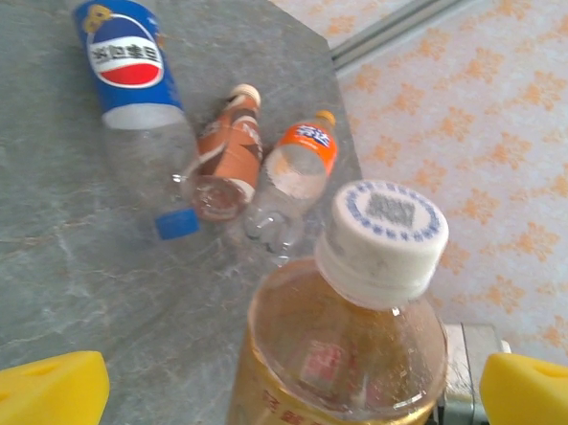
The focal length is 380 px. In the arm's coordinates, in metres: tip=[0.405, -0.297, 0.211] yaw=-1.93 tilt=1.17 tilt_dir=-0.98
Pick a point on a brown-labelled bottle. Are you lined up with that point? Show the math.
Brown-labelled bottle: pixel (227, 158)
Going straight down, the gripper lands at: (256, 371)
Offset right in the picture ≈ 0.092 m (measured in the arm's xy plane; from this camera angle, the point appears left of the landing spot)
Offset up in the picture ≈ 0.166 m
Picture right, in the arm's axes = (cos(yaw), sin(yaw)) = (cos(-1.93), sin(-1.93)) = (-0.352, -0.936)
Picture up, in the arm's axes = (-sin(yaw), cos(yaw)) = (0.936, -0.352)
Move = offset right × picture right + offset up × picture up = 0.092 × (-0.352, -0.936) + 0.166 × (0.936, -0.352) = (0.123, -0.145) m
New position = tip + move = (0.405, -0.297) + (0.123, -0.145) = (0.528, -0.442) m
Length of the move = √(0.123² + (-0.145)²) = 0.190 m
Lined up (within 0.02 m)? 0.190 ≥ 0.02, so no
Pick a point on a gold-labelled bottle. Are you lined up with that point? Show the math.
Gold-labelled bottle: pixel (341, 364)
Going straight down, the gripper lands at: (256, 371)
Offset right in the picture ≈ 0.013 m
Offset up in the picture ≈ 0.002 m
Picture right, in the arm's axes = (cos(yaw), sin(yaw)) = (cos(-1.93), sin(-1.93)) = (-0.352, -0.936)
Picture up, in the arm's axes = (-sin(yaw), cos(yaw)) = (0.936, -0.352)
Move = offset right × picture right + offset up × picture up = 0.013 × (-0.352, -0.936) + 0.002 × (0.936, -0.352) = (-0.003, -0.013) m
New position = tip + move = (0.405, -0.297) + (-0.003, -0.013) = (0.402, -0.310) m
Length of the move = √((-0.003)² + (-0.013)²) = 0.013 m
Lined up (within 0.02 m)? 0.013 < 0.02, so yes
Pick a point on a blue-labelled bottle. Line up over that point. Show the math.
Blue-labelled bottle: pixel (131, 72)
Going straight down, the gripper lands at: (256, 371)
Offset right in the picture ≈ 0.008 m (measured in the arm's xy plane; from this camera angle, the point appears left of the landing spot)
Offset up in the picture ≈ 0.196 m
Picture right, in the arm's axes = (cos(yaw), sin(yaw)) = (cos(-1.93), sin(-1.93)) = (-0.352, -0.936)
Picture up, in the arm's axes = (-sin(yaw), cos(yaw)) = (0.936, -0.352)
Move = offset right × picture right + offset up × picture up = 0.008 × (-0.352, -0.936) + 0.196 × (0.936, -0.352) = (0.181, -0.076) m
New position = tip + move = (0.405, -0.297) + (0.181, -0.076) = (0.586, -0.373) m
Length of the move = √(0.181² + (-0.076)²) = 0.196 m
Lined up to begin with (within 0.02 m)? 0.196 ≥ 0.02, so no
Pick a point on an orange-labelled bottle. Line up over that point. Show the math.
Orange-labelled bottle: pixel (298, 167)
Going straight down, the gripper lands at: (256, 371)
Offset right in the picture ≈ 0.181 m
Offset up in the picture ≈ 0.200 m
Picture right, in the arm's axes = (cos(yaw), sin(yaw)) = (cos(-1.93), sin(-1.93)) = (-0.352, -0.936)
Picture up, in the arm's axes = (-sin(yaw), cos(yaw)) = (0.936, -0.352)
Move = offset right × picture right + offset up × picture up = 0.181 × (-0.352, -0.936) + 0.200 × (0.936, -0.352) = (0.123, -0.240) m
New position = tip + move = (0.405, -0.297) + (0.123, -0.240) = (0.528, -0.537) m
Length of the move = √(0.123² + (-0.240)²) = 0.270 m
Lined up to begin with (within 0.02 m)? 0.270 ≥ 0.02, so no
